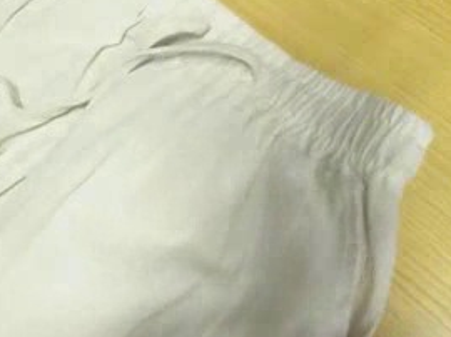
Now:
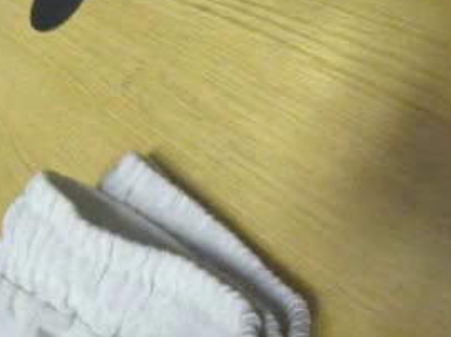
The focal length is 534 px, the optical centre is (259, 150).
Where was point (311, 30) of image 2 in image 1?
out of view
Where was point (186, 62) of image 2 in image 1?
out of view
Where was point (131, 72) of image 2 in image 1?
out of view
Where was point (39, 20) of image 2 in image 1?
out of view
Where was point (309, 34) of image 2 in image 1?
out of view
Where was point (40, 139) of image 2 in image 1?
out of view
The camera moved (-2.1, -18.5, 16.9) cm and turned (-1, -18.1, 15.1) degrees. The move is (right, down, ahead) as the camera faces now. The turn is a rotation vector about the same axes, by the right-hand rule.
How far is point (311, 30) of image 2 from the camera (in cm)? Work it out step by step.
In image 1: out of view, so can't triangulate
Depth by eye ≈ 19.6 cm
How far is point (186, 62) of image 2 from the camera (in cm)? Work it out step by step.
In image 1: out of view, so can't triangulate
Depth by eye ≈ 22.3 cm
